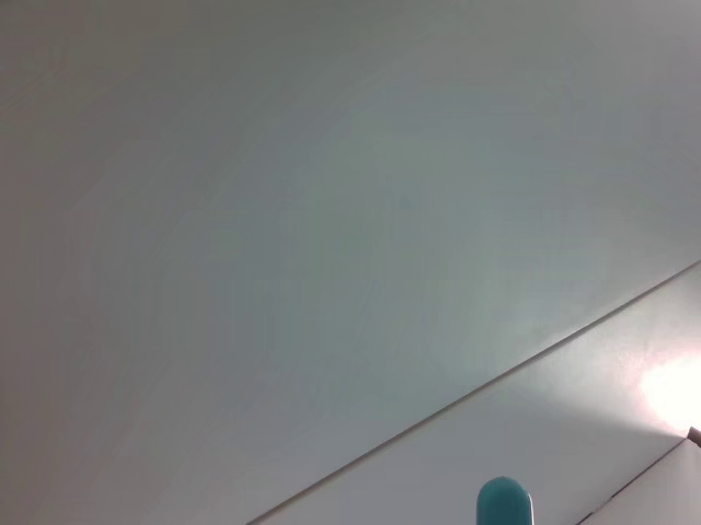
What is the depth value of the spot at pixel 686,53?
A: 336mm
B: 178mm
C: 1191mm
D: 632mm
D

Given 300mm, is the spot at pixel 452,480 nearer the camera than that?
A: No
B: Yes
A

Is the spot at pixel 137,193 set back farther from the camera than the spot at pixel 208,506?
A: No
B: Yes
A

Tell me how far into the scene the spot at pixel 420,331 sits, measured from the camera.
A: 2518mm
B: 558mm
C: 923mm
D: 1524mm
B

Give me the range from the camera to the spot at pixel 31,118.
A: 93mm
B: 218mm
C: 333mm
D: 142mm
C

Estimate depth: the spot at pixel 180,236.
A: 205mm
B: 398mm
B

